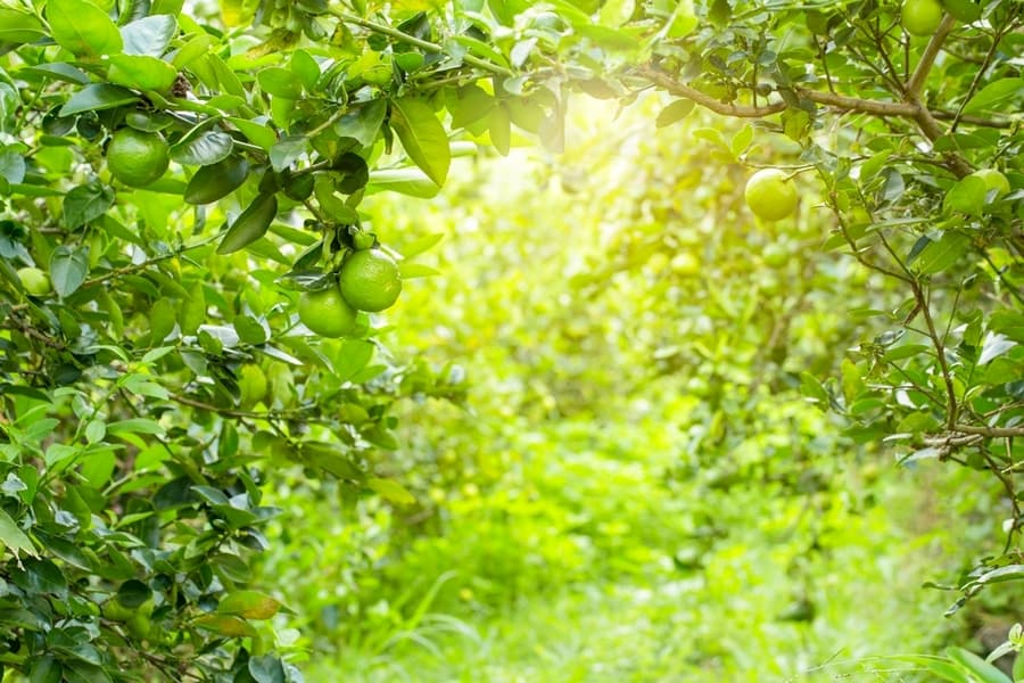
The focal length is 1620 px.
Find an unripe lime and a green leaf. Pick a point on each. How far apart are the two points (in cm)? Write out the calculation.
Unripe lime: pixel (370, 280), depth ≈ 120.5 cm
Green leaf: pixel (422, 137), depth ≈ 118.9 cm
Offset in the image plane ≈ 11.2 cm
Depth offset = 120.5 − 118.9 = 1.6 cm
Distance = √(offset in the image plane² + depth offset²) = √(11.2² + 1.6²) = 11.3 cm
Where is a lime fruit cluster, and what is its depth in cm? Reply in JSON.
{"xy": [352, 294], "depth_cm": 121.3}
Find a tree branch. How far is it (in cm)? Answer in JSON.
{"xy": [800, 92], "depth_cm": 128.4}
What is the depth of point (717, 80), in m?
1.279
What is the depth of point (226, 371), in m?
1.427
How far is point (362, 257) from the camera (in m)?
1.216
